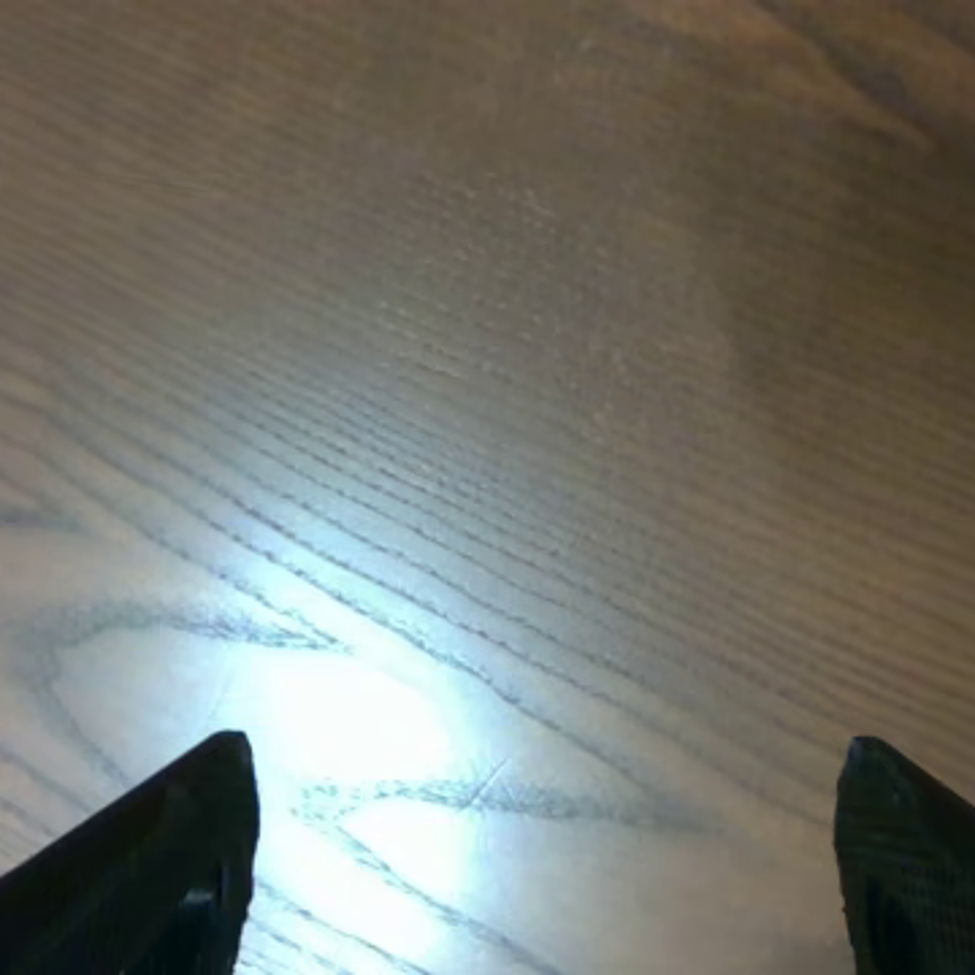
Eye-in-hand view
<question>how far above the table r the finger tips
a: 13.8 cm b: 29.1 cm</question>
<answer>a</answer>
